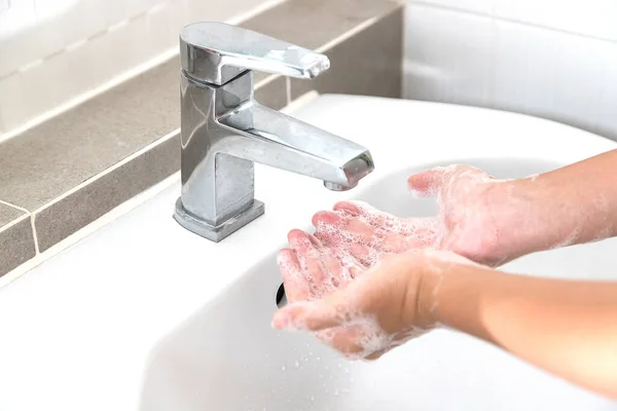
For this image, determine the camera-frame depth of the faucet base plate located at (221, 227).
103.7 cm.
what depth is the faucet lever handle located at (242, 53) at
93.7 cm.
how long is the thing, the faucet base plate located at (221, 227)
6.2 cm.
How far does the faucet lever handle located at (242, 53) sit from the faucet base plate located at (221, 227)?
15.6 cm.
